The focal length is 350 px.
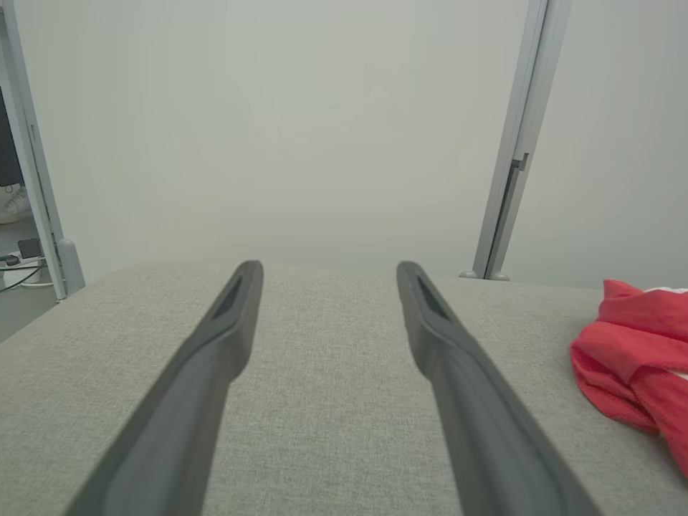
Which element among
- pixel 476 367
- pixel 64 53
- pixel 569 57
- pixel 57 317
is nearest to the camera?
pixel 476 367

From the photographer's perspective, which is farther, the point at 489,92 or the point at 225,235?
the point at 225,235

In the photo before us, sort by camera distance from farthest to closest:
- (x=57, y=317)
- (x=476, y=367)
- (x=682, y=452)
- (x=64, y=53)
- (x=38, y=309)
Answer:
(x=38, y=309)
(x=64, y=53)
(x=57, y=317)
(x=682, y=452)
(x=476, y=367)

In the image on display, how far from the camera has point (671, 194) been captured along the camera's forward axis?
677mm

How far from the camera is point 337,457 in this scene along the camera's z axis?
22.9cm

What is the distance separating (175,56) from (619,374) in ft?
2.640

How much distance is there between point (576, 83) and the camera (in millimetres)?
613

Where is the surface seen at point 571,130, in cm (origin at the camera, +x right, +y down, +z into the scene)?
(42.9, -24.0, 64.8)

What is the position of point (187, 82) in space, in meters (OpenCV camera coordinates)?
(-0.305, -0.343, 0.662)

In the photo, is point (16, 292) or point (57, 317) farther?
point (16, 292)

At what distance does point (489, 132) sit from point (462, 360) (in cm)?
69.0

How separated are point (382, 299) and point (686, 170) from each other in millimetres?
704

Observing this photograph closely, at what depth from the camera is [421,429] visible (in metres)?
0.249

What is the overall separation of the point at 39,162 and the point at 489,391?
1031mm

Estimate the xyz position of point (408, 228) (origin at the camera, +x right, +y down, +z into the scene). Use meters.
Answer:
(0.139, -0.061, 0.751)

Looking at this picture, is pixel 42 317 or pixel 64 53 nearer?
pixel 42 317

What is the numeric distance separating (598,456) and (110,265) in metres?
0.983

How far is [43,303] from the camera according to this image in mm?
1053

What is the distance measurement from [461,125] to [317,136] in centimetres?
27.7

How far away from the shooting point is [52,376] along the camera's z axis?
28.3 centimetres

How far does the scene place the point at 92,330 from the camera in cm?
34.1

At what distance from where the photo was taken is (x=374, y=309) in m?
0.389

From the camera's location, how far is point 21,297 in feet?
3.508
